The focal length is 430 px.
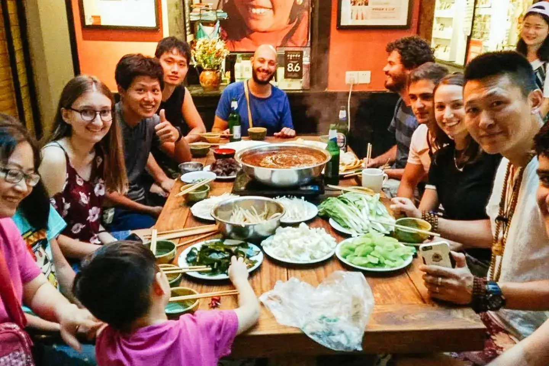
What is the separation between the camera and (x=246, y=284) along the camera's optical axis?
1457 millimetres

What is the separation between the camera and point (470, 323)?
1328 mm

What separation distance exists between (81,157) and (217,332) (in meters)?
1.36

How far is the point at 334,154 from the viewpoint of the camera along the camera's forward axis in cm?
249

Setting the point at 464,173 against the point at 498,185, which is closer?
the point at 498,185

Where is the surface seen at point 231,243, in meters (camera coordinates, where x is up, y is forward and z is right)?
(-0.25, 1.78, -0.18)

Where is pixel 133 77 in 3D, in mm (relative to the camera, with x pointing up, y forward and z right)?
(693, 2828, -926)

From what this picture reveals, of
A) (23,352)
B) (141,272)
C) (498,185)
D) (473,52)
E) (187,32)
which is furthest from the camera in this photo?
(187,32)

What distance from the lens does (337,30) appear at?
4.85 m

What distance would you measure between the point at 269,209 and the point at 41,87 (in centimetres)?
367

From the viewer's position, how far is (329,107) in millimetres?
5039

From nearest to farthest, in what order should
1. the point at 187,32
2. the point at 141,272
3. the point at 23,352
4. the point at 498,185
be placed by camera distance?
the point at 141,272, the point at 23,352, the point at 498,185, the point at 187,32

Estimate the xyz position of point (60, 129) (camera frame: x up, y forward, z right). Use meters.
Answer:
(0.26, 2.13, -1.06)

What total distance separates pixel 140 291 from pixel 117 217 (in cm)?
184

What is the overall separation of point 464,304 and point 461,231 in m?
0.71

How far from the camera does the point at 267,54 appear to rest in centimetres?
390

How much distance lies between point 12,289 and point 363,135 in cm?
437

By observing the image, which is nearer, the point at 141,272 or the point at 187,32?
the point at 141,272

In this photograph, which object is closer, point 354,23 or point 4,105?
point 4,105

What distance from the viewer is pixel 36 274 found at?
162 centimetres

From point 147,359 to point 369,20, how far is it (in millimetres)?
4540

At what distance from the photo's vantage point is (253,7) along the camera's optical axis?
15.8ft

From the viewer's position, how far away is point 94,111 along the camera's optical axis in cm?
211
